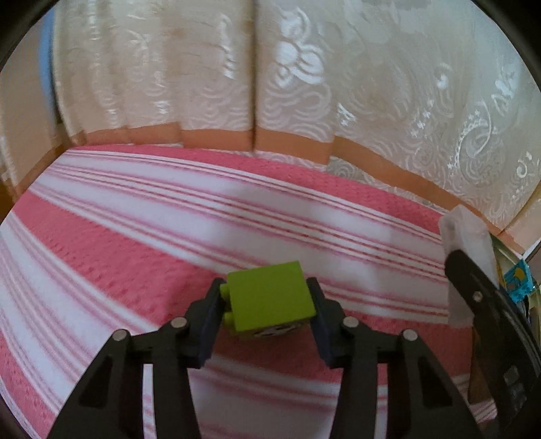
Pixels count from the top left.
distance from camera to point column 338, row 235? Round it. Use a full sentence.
From the viewpoint of this photo, point column 338, row 235 is 0.17 m away.
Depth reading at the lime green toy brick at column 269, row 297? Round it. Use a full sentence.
Relative to the camera, the lime green toy brick at column 269, row 297 sits at a depth of 0.09 m.
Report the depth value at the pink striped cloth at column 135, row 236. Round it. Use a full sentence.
The camera is separated from the pink striped cloth at column 135, row 236 by 0.15 m.
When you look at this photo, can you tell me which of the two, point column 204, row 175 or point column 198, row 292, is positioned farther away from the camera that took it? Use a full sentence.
Of the pair point column 204, row 175 and point column 198, row 292, the one farther out is point column 204, row 175.
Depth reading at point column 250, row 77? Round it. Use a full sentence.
In camera coordinates, point column 250, row 77 has a depth of 0.16 m.
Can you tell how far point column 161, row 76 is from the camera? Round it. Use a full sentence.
The estimated depth of point column 161, row 76 from the camera is 0.17 m.
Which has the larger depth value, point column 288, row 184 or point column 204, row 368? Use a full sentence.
In terms of distance to the camera, between point column 288, row 184 and point column 204, row 368 the larger belongs to point column 288, row 184.
